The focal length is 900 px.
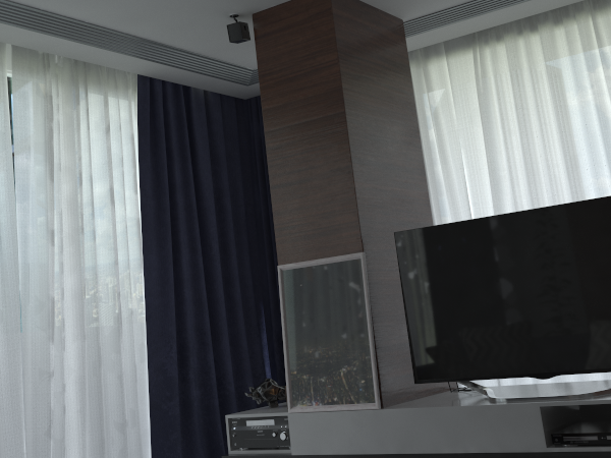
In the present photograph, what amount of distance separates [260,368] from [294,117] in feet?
7.45

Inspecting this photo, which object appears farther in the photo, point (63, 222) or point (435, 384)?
point (63, 222)

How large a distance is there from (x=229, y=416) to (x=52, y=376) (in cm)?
94

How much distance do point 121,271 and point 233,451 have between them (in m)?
1.29

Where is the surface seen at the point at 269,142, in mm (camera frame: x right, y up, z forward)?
(-186, 443, 4631)

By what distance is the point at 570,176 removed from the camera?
5.24 meters

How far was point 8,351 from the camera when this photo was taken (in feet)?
15.0

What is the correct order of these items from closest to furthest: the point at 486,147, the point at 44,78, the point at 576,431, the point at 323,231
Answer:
1. the point at 576,431
2. the point at 323,231
3. the point at 44,78
4. the point at 486,147

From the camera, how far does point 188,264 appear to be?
580 centimetres

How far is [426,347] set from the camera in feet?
14.1

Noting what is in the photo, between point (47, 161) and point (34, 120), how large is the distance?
10.2 inches

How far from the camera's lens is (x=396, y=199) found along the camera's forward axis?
467 cm

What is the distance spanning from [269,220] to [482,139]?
1633 millimetres

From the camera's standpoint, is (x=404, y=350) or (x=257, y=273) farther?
(x=257, y=273)

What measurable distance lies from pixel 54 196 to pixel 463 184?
2.47 meters

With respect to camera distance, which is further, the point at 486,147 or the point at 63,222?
the point at 486,147

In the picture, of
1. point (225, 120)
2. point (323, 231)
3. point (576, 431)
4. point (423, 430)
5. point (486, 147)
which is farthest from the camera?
point (225, 120)

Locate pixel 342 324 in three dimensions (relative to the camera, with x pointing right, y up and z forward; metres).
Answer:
(0.17, -0.44, 4.34)

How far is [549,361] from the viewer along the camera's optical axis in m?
3.96

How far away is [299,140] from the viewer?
178 inches

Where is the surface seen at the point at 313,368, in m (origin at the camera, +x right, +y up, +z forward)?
(0.03, -0.66, 4.41)

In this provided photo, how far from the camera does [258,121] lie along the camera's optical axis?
21.2 ft

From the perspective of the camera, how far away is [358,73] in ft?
15.0
